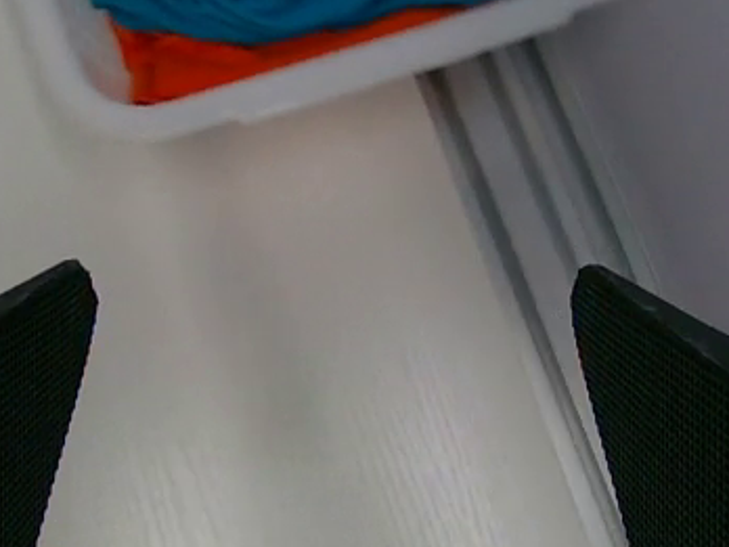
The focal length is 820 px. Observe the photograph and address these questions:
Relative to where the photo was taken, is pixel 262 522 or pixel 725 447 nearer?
pixel 725 447

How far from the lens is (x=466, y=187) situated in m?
0.418

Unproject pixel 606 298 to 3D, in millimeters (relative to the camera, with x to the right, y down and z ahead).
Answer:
(39, 4, 134)

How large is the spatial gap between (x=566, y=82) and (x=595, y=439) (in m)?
0.184

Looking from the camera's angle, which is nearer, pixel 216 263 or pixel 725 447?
pixel 725 447

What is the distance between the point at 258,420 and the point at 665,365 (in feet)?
0.956

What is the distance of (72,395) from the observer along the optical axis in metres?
0.141

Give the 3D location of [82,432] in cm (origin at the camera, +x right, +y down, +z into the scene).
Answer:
(-12.7, 7.1, 37.5)

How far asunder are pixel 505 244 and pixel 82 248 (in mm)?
209

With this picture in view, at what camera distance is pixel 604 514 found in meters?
0.393

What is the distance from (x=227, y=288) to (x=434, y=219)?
106mm

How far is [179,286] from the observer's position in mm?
388

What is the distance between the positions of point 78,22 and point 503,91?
226mm

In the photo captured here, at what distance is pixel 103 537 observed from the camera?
1.210ft

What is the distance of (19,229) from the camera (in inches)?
15.19

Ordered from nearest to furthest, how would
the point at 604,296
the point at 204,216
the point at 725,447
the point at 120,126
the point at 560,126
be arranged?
the point at 725,447 < the point at 604,296 < the point at 120,126 < the point at 204,216 < the point at 560,126

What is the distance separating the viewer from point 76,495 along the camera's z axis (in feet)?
1.214

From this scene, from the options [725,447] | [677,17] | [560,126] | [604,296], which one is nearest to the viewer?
[725,447]

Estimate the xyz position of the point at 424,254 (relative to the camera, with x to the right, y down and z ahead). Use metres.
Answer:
(0.029, -0.010, 0.402)

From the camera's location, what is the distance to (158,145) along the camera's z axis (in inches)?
15.68

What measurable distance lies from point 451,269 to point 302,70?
140 mm

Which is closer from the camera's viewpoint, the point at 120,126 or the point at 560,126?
the point at 120,126

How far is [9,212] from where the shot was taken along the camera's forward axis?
1.268 ft
